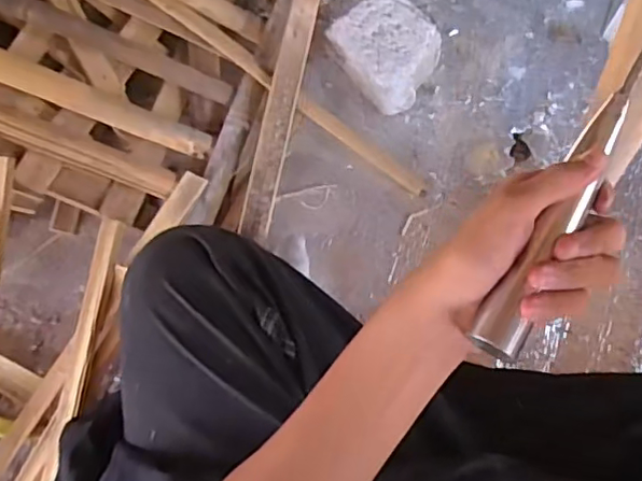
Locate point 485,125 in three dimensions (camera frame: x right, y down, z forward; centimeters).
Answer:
(21.8, -15.3, 80.2)

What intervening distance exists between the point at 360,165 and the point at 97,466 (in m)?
0.43

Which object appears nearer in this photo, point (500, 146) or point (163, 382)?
point (163, 382)

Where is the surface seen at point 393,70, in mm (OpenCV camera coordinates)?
(91, -212, 763)

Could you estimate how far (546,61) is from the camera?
0.81 m

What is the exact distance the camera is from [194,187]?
30.84 inches

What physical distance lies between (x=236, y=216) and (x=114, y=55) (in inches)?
9.69

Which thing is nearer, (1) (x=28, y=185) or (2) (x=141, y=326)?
(2) (x=141, y=326)

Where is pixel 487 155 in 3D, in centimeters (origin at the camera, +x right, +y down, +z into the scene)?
(21.7, -11.1, 78.7)

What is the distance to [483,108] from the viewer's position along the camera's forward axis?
81.0cm

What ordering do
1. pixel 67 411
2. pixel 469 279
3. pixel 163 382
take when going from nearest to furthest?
pixel 469 279, pixel 163 382, pixel 67 411

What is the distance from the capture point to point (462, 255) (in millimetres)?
338

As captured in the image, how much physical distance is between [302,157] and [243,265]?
0.27 meters

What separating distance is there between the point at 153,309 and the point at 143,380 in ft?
0.20

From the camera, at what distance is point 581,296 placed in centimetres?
34.4

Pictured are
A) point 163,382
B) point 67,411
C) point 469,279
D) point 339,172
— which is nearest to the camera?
point 469,279

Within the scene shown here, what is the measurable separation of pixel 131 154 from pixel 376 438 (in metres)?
0.55

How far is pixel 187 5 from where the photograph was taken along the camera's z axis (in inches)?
32.57

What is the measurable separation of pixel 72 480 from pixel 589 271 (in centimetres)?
48.3

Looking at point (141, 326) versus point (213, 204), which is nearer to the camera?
point (141, 326)

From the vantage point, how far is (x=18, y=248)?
2.758ft

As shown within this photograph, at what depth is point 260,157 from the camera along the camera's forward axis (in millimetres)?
783

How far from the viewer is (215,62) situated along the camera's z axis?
0.85m
